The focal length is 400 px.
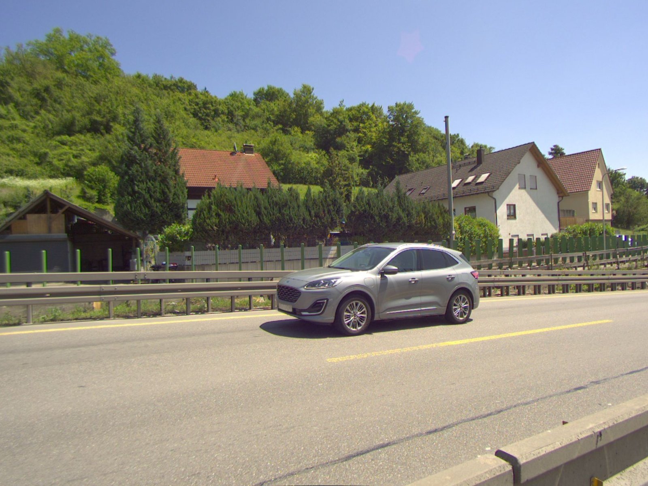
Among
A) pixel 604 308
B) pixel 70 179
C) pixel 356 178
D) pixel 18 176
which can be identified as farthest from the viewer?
pixel 356 178

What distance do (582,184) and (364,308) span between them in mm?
52291

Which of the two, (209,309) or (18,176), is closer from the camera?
(209,309)

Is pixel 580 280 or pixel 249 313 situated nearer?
pixel 249 313

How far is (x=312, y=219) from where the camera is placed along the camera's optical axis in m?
21.0

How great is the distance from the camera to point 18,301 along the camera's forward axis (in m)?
7.16

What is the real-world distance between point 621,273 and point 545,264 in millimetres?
4355

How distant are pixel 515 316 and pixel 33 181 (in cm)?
4377

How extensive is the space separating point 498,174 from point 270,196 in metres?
24.0

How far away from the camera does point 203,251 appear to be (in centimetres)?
1870

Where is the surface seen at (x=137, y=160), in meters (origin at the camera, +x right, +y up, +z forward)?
(-9.98, 4.25, 21.46)

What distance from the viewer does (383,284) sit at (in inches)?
286

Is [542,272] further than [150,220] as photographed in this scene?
No

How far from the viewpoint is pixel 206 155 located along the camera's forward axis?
111 feet

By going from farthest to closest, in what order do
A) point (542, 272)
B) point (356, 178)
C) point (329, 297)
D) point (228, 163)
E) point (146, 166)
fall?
point (356, 178) > point (228, 163) > point (146, 166) > point (542, 272) > point (329, 297)

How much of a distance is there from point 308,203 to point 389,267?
531 inches

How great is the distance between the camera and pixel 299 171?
60981 mm

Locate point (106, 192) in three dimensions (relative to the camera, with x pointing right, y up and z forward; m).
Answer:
(-21.57, 4.80, 39.79)

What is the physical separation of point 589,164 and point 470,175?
22.9 meters

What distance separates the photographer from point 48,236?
2062 cm

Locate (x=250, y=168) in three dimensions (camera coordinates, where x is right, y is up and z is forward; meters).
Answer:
(-6.23, 6.15, 34.16)

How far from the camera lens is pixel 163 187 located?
2168 centimetres

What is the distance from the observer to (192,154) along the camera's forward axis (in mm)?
33489
